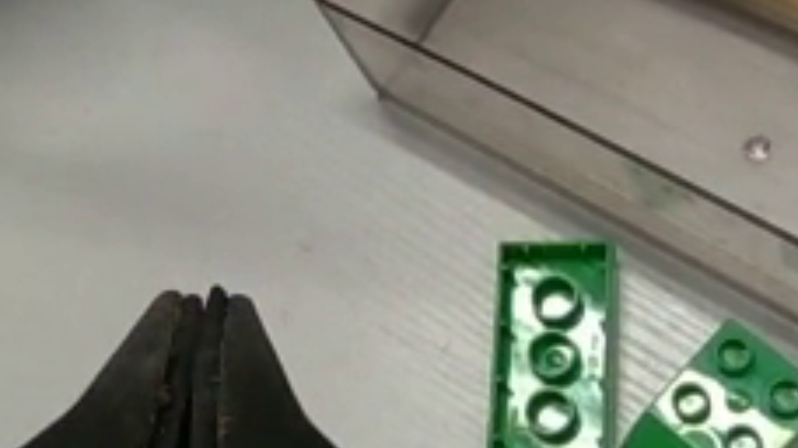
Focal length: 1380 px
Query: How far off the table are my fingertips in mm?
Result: The tips are 240 millimetres up.
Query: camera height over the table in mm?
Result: It's 370 millimetres up.
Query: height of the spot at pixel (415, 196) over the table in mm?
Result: It's 0 millimetres up.
